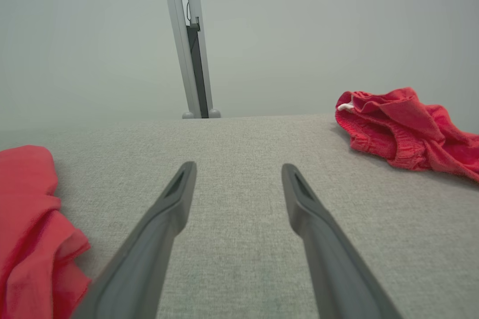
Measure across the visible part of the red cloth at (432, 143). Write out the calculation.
True size: about 6.2 cm
Opposite edges: (421, 170), (447, 111)
Apparent size = sqrt((447 - 421)^2 + (170 - 111)^2) = 64 px
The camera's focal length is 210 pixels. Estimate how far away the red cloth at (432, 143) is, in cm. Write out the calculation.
Depth = focal length * true size / apparent size = 210 * 6.2 / 64 = 20.3 cm
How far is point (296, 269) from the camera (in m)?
0.146
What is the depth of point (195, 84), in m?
0.660
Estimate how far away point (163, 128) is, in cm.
34.4
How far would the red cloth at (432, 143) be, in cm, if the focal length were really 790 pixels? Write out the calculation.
Depth = focal length * true size / apparent size = 790 * 6.2 / 64 = 76.5 cm
